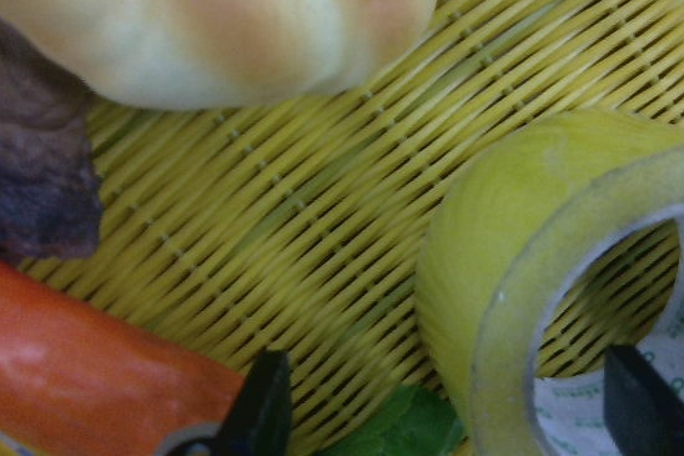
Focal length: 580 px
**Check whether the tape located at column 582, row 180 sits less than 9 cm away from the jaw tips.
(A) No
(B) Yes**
B

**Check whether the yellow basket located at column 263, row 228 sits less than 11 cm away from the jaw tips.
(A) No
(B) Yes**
B

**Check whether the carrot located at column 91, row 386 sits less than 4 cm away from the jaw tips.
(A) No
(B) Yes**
A

